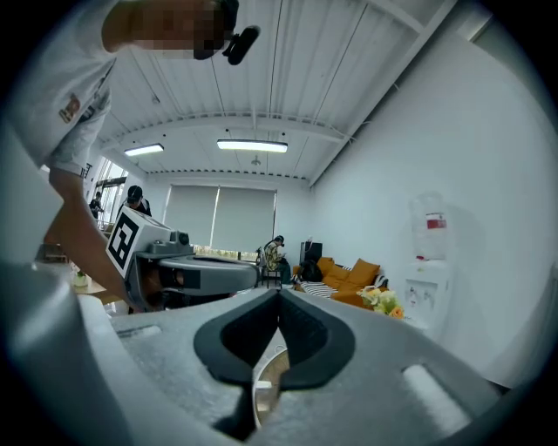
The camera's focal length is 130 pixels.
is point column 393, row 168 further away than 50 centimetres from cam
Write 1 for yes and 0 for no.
1
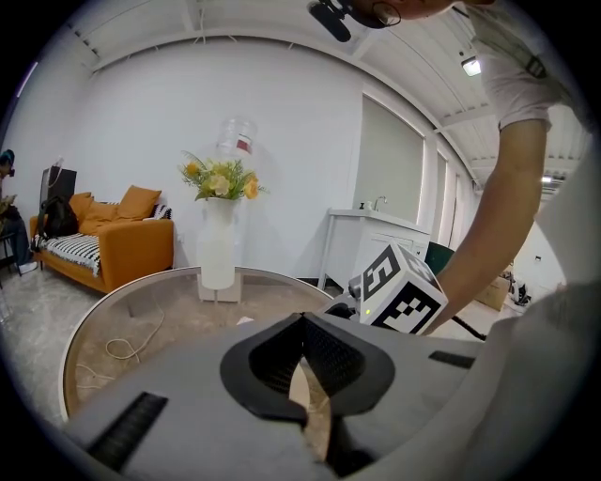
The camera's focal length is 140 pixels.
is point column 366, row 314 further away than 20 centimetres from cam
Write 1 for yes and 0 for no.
0
